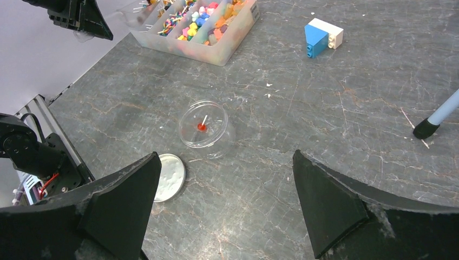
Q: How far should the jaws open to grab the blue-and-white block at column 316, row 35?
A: 1.6in
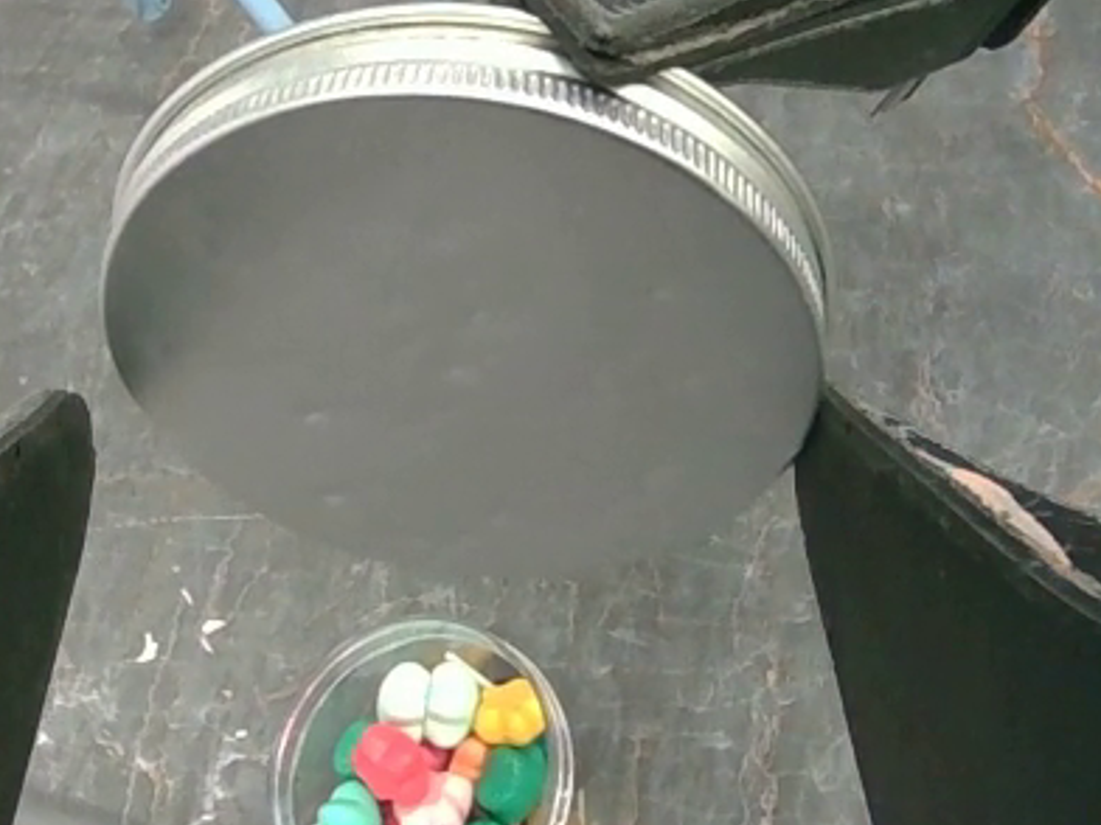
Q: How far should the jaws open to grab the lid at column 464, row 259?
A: 3.0in
